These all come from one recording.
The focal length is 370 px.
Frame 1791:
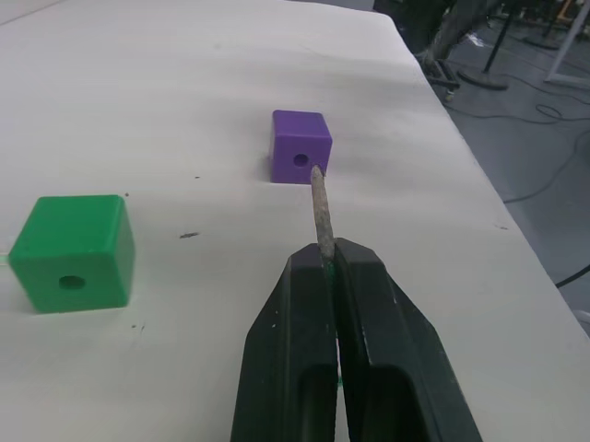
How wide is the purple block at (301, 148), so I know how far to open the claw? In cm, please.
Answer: ~2.9cm
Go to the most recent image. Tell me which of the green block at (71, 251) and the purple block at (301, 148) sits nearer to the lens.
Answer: The green block
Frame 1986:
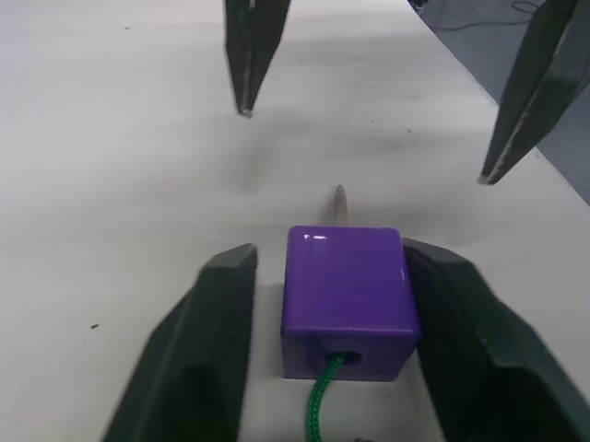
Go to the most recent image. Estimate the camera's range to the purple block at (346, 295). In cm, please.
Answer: ~7.9cm
